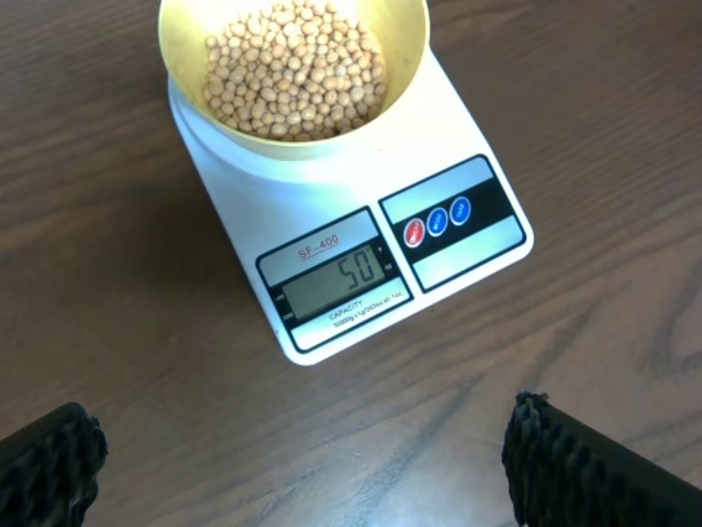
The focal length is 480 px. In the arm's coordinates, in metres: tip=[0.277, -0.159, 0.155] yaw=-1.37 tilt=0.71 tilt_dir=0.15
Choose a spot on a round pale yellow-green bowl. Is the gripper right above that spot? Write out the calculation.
Round pale yellow-green bowl: pixel (183, 38)
Going straight down, the gripper lands at: (292, 405)
Error right in the picture ≈ -0.054 m
Error up in the picture ≈ 0.165 m
Picture right, in the arm's axes = (cos(yaw), sin(yaw)) = (cos(-1.37), sin(-1.37)) = (0.199, -0.980)
Picture up, in the arm's axes = (-sin(yaw), cos(yaw)) = (0.980, 0.199)
Move = error right * picture right + error up * picture up = -0.054 * (0.199, -0.980) + 0.165 * (0.980, 0.199) = (0.151, 0.086) m
New position = tip + move = (0.277, -0.159) + (0.151, 0.086) = (0.428, -0.073) m
Distance to move = sqrt(0.151^2 + 0.086^2) = 0.174 m
Lined up (within 0.02 m)? 0.174 >= 0.02, so no
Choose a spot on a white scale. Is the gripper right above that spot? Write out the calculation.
White scale: pixel (366, 240)
Going straight down, the gripper lands at: (292, 405)
Error right in the picture ≈ 0.038 m
Error up in the picture ≈ 0.085 m
Picture right, in the arm's axes = (cos(yaw), sin(yaw)) = (cos(-1.37), sin(-1.37)) = (0.199, -0.980)
Picture up, in the arm's axes = (-sin(yaw), cos(yaw)) = (0.980, 0.199)
Move = error right * picture right + error up * picture up = 0.038 * (0.199, -0.980) + 0.085 * (0.980, 0.199) = (0.091, -0.020) m
New position = tip + move = (0.277, -0.159) + (0.091, -0.020) = (0.368, -0.179) m
Distance to move = sqrt(0.091^2 + (-0.020)^2) = 0.093 m
Lined up (within 0.02 m)? 0.093 >= 0.02, so no
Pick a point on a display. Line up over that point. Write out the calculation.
Display: pixel (350, 273)
Going straight down, the gripper lands at: (292, 405)
Error right in the picture ≈ 0.029 m
Error up in the picture ≈ 0.068 m
Picture right, in the arm's axes = (cos(yaw), sin(yaw)) = (cos(-1.37), sin(-1.37)) = (0.199, -0.980)
Picture up, in the arm's axes = (-sin(yaw), cos(yaw)) = (0.980, 0.199)
Move = error right * picture right + error up * picture up = 0.029 * (0.199, -0.980) + 0.068 * (0.980, 0.199) = (0.072, -0.015) m
New position = tip + move = (0.277, -0.159) + (0.072, -0.015) = (0.349, -0.174) m
Distance to move = sqrt(0.072^2 + (-0.015)^2) = 0.074 m
Lined up already (within 0.02 m)? 0.074 >= 0.02, so no
